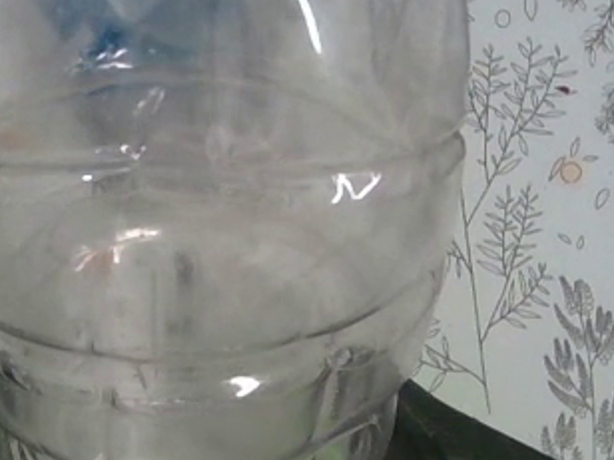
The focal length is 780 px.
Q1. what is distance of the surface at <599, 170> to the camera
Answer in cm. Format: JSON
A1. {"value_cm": 30.8}

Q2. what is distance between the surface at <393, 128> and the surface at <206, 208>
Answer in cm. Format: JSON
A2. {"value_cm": 7.7}

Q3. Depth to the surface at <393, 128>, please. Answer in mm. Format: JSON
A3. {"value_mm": 304}

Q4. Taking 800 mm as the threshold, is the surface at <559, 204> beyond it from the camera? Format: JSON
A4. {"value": false}

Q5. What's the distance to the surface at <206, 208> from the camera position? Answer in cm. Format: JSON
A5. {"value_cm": 28.8}

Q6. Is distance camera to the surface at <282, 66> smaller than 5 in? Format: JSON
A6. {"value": false}

